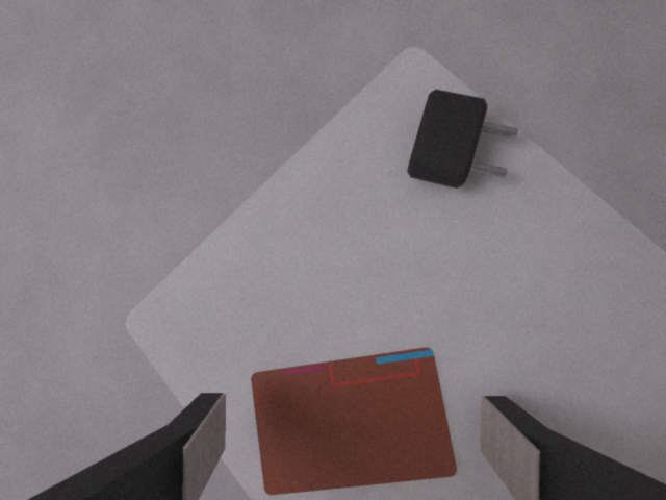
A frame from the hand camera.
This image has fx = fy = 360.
Please report the distance between the lens and the plug @ (453, 140). No need to be exact. Say it as you would aloud.
Answer:
Fifteen centimetres
Please report the distance between the lens and the spot at (570, 192). No need to be exact. Say it as you would aloud.
Answer:
Sixteen centimetres
Please report the distance between the lens and the card @ (352, 423). No need to be exact. Say it as you would aloud.
Answer:
Sixteen centimetres
Please report the distance between the lens and the spot at (420, 11). No need to be exact. Say it as you would aloud.
Answer:
Eighteen centimetres
Please report the distance between the lens and the spot at (307, 370). No need to be exact. Say it as you would aloud.
Answer:
Seventeen centimetres
Please report the distance between the lens and the spot at (521, 297). No need to be exact. Say it as you would aloud.
Answer:
Sixteen centimetres
I'm trying to figure out if the spot at (470, 130) or the spot at (154, 51) is closer to the camera. Which?
Answer:
The spot at (470, 130)
Tell me if the spot at (588, 231) is nearer to the camera than 20 centimetres. Reply YES or NO.
Answer:
YES
